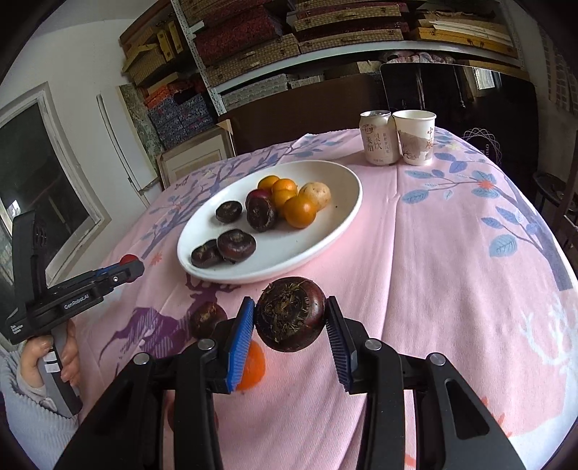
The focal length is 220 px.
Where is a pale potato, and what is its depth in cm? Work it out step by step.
Position in the image: (317, 195)
Endpoints: (306, 183), (328, 203)
Size in pixels = sqrt((328 - 306)^2 + (203 - 183)^2) = 30 px
Real size ≈ 3.7 cm
Distance from the camera = focal length * real size / size in pixels = 220 * 3.7 / 30 = 27.1 cm
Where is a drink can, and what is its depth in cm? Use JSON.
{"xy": [377, 137], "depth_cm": 30.9}
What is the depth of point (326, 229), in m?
0.252
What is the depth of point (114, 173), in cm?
105.3
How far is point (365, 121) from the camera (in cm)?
30.6
